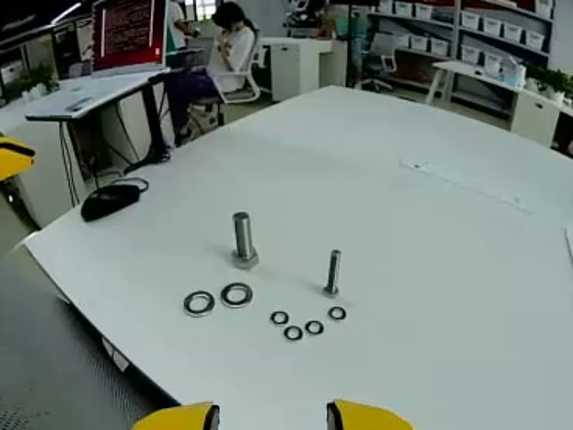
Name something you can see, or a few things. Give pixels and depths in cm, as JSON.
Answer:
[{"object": "white table", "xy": [439, 200], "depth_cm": 53.0}, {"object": "thick threaded stud", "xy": [243, 237], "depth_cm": 37.8}]

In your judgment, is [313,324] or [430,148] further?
[430,148]

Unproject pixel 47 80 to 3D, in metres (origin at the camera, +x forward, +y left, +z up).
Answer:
(2.569, 2.423, 1.534)

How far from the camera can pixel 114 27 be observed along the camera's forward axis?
71.1 centimetres

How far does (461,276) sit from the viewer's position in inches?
14.85

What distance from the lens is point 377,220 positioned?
478mm

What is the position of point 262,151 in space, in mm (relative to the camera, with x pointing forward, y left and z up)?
(690, 49, 135)

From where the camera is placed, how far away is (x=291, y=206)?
0.51 metres

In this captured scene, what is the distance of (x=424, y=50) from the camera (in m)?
4.77

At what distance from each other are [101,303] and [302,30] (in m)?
5.36

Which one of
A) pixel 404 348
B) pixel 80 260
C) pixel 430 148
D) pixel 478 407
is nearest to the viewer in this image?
pixel 478 407

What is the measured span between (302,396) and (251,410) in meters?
0.05

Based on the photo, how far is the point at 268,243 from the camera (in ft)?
1.42

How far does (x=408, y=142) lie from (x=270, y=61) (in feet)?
11.51

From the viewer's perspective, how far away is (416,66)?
490.4cm

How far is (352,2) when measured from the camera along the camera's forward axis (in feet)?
11.72

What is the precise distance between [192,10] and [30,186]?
465.6cm

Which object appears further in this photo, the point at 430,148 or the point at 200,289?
the point at 430,148
